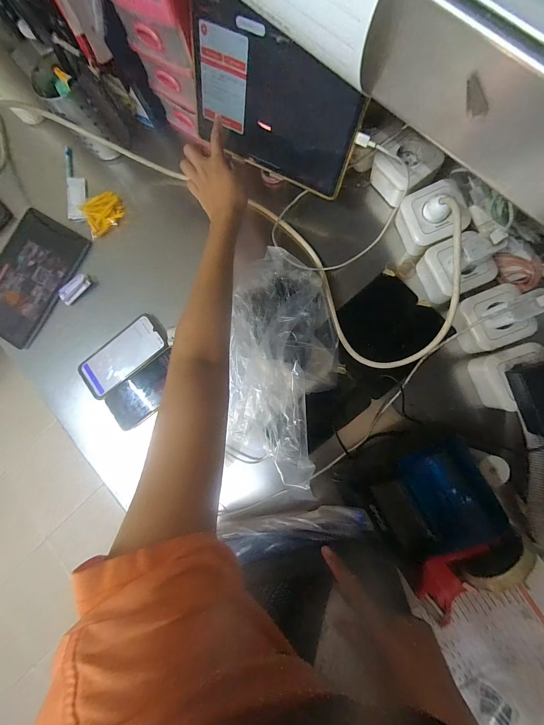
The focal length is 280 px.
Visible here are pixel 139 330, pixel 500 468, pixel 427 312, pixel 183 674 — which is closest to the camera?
pixel 183 674

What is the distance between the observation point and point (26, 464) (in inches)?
53.03

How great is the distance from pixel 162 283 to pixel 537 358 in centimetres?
67.2

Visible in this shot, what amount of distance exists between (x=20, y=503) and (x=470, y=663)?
183.0 centimetres

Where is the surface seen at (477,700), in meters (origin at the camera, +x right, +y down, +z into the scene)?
(0.283, 0.466, 0.387)

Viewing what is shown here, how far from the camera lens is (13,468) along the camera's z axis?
129.3 cm

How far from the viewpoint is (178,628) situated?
14.9cm

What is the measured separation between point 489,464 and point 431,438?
0.247 feet

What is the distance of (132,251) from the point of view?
56.8 centimetres

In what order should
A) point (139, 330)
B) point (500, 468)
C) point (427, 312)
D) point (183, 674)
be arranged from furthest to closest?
point (139, 330)
point (427, 312)
point (500, 468)
point (183, 674)

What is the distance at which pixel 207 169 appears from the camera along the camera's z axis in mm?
410

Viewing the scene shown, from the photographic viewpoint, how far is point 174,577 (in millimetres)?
164

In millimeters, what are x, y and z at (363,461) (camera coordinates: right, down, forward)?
(143, 154, 438)

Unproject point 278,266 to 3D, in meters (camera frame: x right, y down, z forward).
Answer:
(0.011, -0.159, 0.464)

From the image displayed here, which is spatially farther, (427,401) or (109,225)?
(109,225)

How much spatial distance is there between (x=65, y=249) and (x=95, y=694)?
684 millimetres

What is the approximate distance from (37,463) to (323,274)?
5.539ft

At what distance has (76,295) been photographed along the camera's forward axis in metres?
0.541

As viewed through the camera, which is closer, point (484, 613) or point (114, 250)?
point (484, 613)

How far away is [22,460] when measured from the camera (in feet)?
4.357

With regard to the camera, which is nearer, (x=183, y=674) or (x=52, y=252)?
(x=183, y=674)

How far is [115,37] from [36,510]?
1891mm

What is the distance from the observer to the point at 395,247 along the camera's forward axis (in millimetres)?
505
